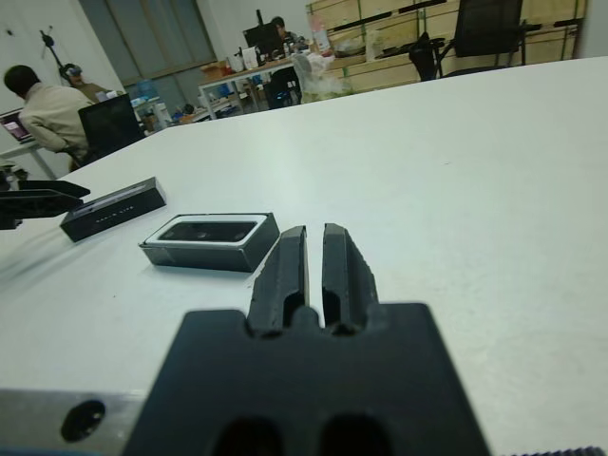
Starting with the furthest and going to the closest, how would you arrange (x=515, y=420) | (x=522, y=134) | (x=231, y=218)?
(x=522, y=134) → (x=231, y=218) → (x=515, y=420)

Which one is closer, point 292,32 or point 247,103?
point 292,32

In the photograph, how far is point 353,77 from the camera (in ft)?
8.146

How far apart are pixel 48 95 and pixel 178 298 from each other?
2.487m

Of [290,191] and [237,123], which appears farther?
[237,123]

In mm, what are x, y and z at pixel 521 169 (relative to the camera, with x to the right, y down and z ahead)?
(170, -61, 230)

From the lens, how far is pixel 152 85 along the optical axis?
3608 millimetres

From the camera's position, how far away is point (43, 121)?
1.754m

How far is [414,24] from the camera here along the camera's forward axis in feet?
7.373

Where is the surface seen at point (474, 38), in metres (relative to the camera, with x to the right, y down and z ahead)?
(1.099, -1.406, 1.901)

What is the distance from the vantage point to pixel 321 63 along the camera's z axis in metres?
2.440

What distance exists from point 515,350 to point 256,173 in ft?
1.089

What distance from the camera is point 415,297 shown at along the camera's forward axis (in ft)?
0.501

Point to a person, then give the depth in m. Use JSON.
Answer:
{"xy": [47, 108], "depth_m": 1.771}

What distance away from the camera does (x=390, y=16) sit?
2300 mm

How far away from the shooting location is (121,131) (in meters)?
1.910

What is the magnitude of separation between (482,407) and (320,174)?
263mm

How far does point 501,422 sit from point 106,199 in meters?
0.424

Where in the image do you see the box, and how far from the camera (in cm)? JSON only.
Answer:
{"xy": [209, 248], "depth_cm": 20.4}
